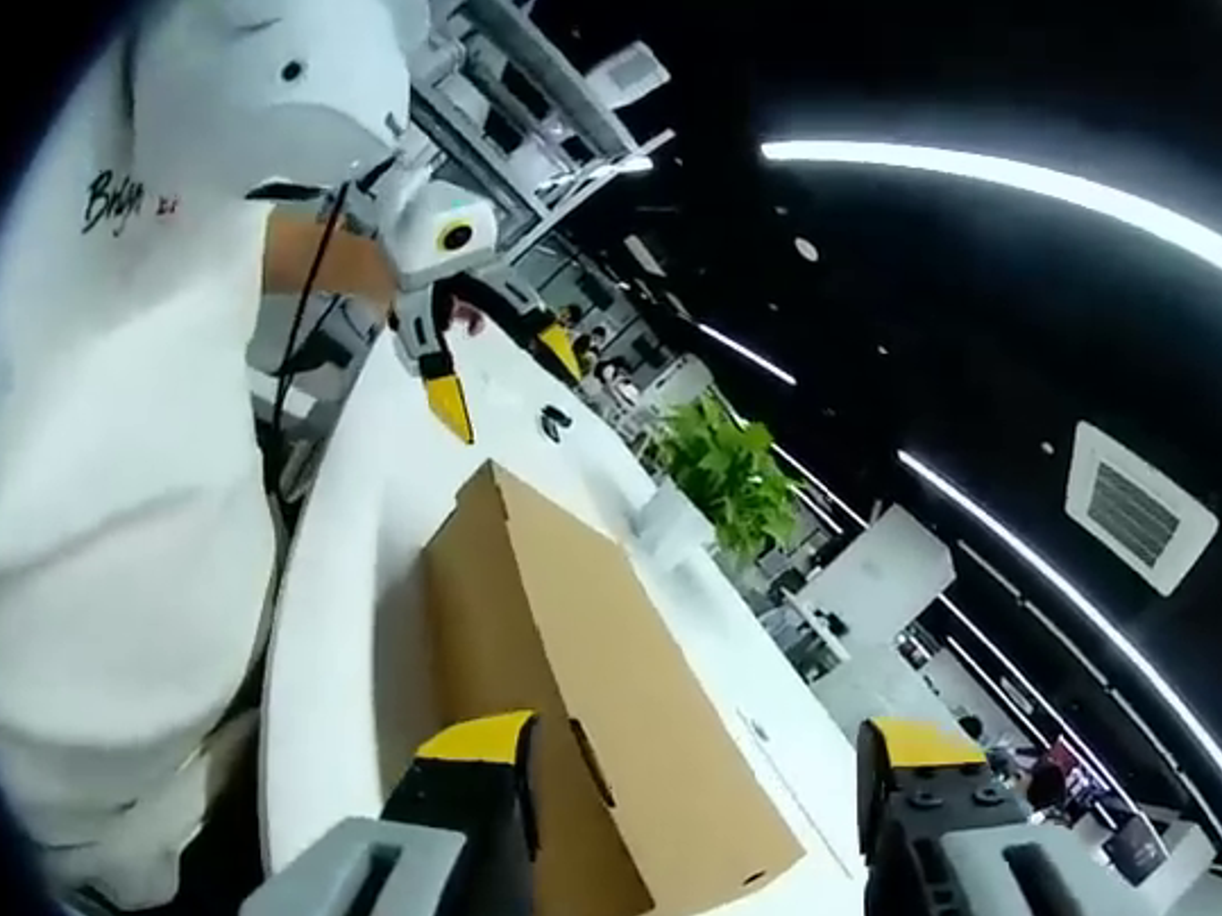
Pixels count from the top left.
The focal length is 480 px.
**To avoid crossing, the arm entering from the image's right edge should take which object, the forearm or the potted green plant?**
the potted green plant

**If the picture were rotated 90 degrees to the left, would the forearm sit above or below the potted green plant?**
below

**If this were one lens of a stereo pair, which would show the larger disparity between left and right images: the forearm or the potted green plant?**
the forearm

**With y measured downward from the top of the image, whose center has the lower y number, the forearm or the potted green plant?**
the forearm

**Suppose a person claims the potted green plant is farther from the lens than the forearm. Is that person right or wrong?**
right

